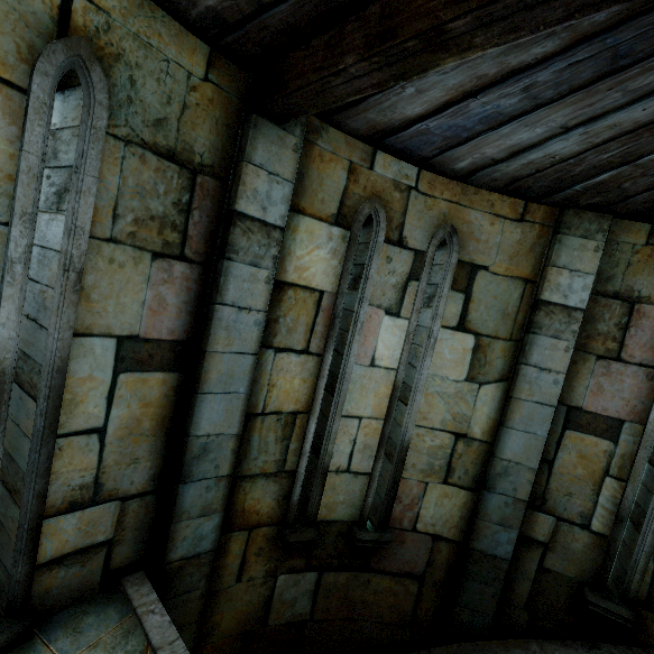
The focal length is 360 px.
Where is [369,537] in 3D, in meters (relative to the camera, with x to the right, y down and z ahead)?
(0.48, 2.39, 4.06)

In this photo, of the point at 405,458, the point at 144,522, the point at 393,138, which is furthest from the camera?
the point at 405,458

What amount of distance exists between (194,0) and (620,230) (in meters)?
4.37

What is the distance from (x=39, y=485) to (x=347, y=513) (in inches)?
117

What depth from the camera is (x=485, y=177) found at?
359cm

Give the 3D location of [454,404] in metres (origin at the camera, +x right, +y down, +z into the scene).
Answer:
(1.47, 0.89, 4.14)

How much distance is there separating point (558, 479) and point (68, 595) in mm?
4758

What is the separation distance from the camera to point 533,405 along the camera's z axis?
402cm

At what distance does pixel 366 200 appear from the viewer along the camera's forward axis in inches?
140

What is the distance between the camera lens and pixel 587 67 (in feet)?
6.35

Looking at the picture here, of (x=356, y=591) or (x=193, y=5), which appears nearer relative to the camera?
(x=193, y=5)

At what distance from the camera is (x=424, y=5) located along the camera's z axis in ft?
5.20

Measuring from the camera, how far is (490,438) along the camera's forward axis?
4179mm

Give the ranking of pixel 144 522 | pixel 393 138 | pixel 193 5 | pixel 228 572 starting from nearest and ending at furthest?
pixel 193 5
pixel 144 522
pixel 393 138
pixel 228 572

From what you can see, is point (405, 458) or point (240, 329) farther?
point (405, 458)

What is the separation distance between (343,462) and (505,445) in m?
1.85

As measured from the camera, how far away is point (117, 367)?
98.4 inches

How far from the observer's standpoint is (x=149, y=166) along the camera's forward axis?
93.2 inches

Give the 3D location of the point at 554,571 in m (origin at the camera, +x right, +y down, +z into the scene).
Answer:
(2.61, 2.81, 4.13)

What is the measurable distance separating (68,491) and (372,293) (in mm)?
3004

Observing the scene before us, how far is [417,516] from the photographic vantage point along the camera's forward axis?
4.25 m

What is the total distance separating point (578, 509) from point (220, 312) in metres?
4.43

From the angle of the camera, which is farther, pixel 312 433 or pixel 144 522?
pixel 312 433
